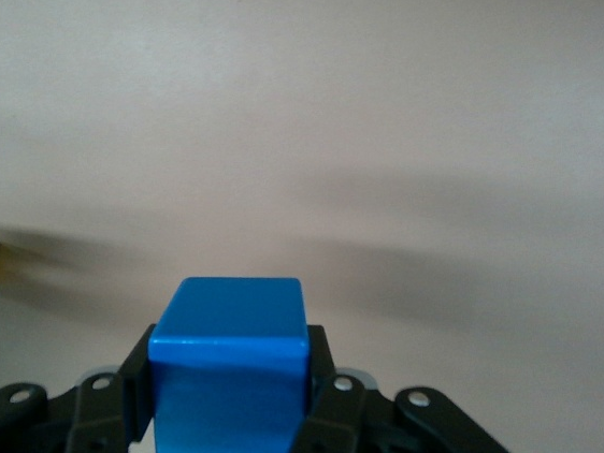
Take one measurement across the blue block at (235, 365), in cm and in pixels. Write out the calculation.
Real span: about 4.7 cm
Endpoints: (152, 365), (307, 365)
Span in pixels = 307 - 152 = 155 px
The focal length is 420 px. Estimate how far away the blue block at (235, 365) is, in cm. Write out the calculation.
Distance = focal length * real span / span in pixels = 420 * 4.7 / 155 = 12.7 cm
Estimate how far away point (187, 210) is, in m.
0.35
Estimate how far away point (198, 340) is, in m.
0.12
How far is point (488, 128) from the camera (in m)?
0.31
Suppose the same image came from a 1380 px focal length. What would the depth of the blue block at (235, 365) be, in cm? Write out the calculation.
Distance = focal length * real span / span in pixels = 1380 * 4.7 / 155 = 41.8 cm
